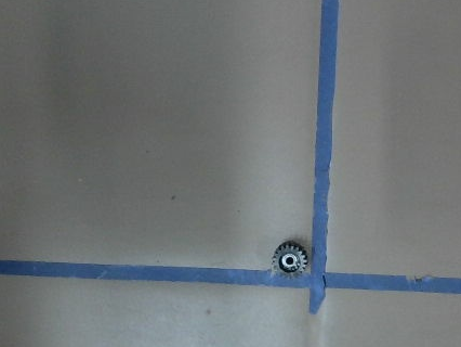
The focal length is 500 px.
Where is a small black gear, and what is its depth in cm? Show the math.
Location: (289, 261)
Opposite edges: (274, 253), (306, 264)
Span in pixels = sqrt((306 - 274)^2 + (264 - 253)^2) = 34 px
Real span ≈ 2.2 cm
Depth = focal length * real span / span in pixels = 500 * 2.2 / 34 = 32.4 cm
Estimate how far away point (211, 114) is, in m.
0.307
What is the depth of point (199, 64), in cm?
30.3
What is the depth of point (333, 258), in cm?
31.6
